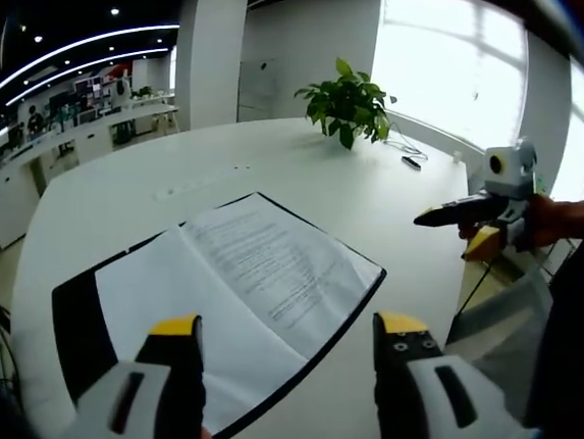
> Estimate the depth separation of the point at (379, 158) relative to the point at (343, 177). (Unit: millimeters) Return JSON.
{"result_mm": 226}
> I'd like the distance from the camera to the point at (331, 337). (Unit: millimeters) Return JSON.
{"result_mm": 223}
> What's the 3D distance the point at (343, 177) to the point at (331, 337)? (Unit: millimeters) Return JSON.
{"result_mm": 481}
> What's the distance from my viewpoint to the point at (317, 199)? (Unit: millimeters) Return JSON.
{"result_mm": 485}
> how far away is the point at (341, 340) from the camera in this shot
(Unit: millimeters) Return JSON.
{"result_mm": 225}
